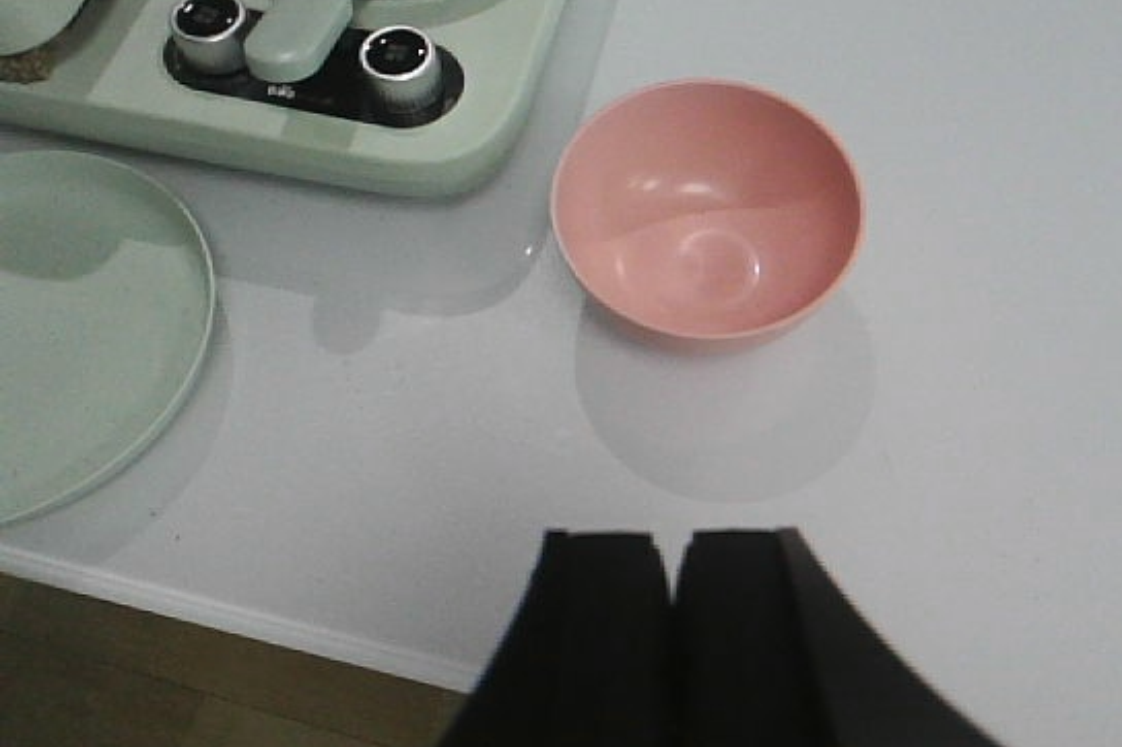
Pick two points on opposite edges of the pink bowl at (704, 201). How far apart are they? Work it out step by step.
Actual span ≈ 13.4 cm
Edges: (551, 210), (863, 210)
Apparent span = 863 − 551 = 312 px
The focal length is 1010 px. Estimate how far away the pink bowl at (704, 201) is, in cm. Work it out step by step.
Depth = focal length × actual span / apparent span = 1010 × 13.4 / 312 = 43.4 cm
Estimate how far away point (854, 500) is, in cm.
43.1
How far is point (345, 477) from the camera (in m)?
0.429
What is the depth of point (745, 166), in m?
0.471
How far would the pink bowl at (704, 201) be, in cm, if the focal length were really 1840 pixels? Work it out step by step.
Depth = focal length × actual span / apparent span = 1840 × 13.4 / 312 = 79.0 cm
